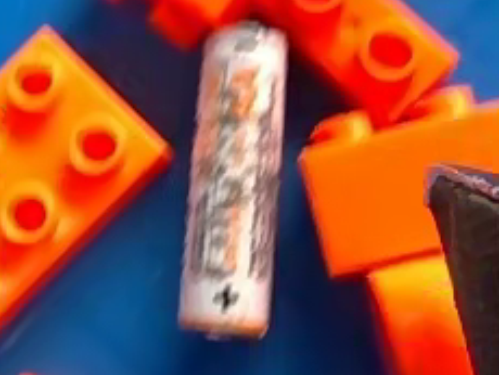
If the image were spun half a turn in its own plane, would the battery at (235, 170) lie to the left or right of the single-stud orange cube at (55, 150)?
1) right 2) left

2

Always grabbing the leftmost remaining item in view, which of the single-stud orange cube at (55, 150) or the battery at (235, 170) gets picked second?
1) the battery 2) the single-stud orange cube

1

